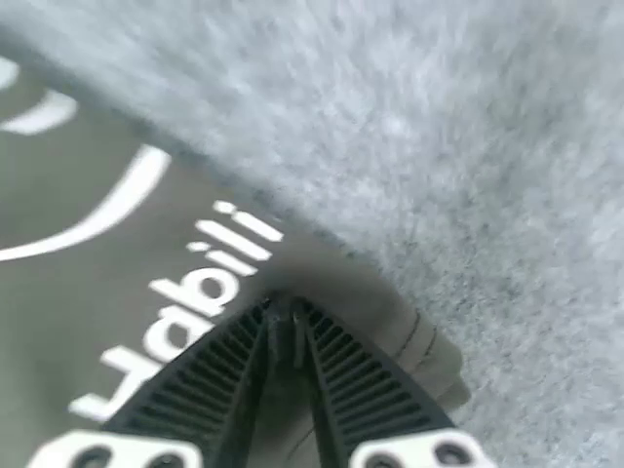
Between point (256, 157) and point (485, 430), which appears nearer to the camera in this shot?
point (256, 157)

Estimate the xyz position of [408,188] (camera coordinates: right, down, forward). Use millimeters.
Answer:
(26, -14, 131)

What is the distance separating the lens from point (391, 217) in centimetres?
13.2

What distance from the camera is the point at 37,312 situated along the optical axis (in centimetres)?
11.1

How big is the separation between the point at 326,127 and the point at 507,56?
0.058 metres

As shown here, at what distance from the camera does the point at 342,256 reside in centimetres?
12.6

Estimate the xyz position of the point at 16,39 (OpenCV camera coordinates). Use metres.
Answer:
(-0.073, -0.046, 0.104)

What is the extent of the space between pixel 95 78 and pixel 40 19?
18mm

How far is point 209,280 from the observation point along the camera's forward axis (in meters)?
0.118

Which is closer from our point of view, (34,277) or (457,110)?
(34,277)

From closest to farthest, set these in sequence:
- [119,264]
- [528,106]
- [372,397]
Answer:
[372,397], [119,264], [528,106]

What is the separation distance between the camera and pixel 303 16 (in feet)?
0.382

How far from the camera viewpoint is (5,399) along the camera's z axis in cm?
11.4

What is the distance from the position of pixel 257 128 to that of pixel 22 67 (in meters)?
0.057

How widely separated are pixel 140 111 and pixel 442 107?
0.083 meters

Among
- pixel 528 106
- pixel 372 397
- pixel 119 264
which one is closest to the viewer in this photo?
pixel 372 397

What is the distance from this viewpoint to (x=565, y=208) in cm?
14.3

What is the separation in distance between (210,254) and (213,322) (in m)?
0.019

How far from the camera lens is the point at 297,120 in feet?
0.397

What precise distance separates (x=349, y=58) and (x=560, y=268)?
9.7cm

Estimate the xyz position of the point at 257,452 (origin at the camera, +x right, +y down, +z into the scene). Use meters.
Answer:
(-0.019, 0.064, 0.130)

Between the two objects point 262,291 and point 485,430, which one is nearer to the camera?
point 262,291

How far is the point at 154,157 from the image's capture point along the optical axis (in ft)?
0.358
